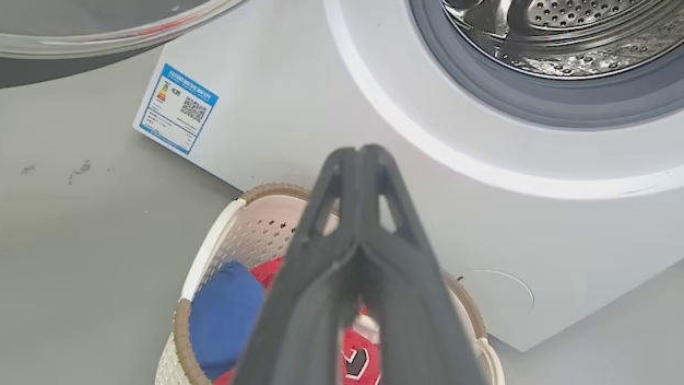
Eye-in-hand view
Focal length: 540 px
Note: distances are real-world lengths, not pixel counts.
Work out how far the point at <96, 21> is from the point at <322, 93>. 30.1 centimeters.
Estimate the distance between the camera and the point at <520, 273>. 67.2 centimeters.
How much is the distance from the point at <659, 265> to the point at <208, 7>? 57.2 centimeters.
